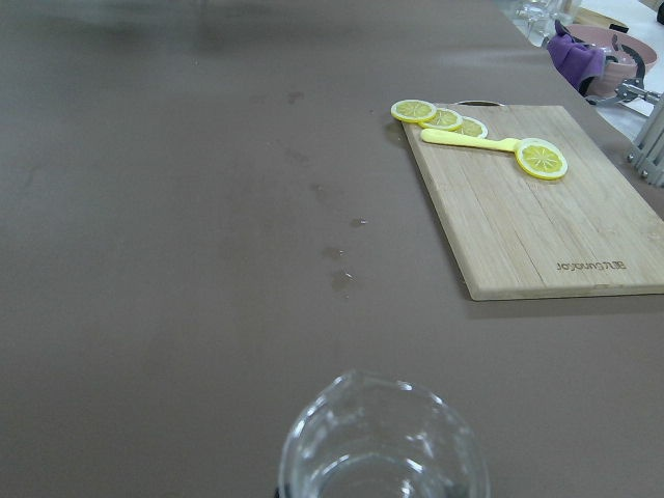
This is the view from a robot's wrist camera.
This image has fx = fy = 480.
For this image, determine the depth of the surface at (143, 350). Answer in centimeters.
36.5 centimeters

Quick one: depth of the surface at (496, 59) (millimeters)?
818 millimeters

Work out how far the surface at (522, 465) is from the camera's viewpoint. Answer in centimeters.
32.8 centimeters

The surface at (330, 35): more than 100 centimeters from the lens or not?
No

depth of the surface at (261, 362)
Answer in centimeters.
36.7 centimeters

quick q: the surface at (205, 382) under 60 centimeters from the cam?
Yes

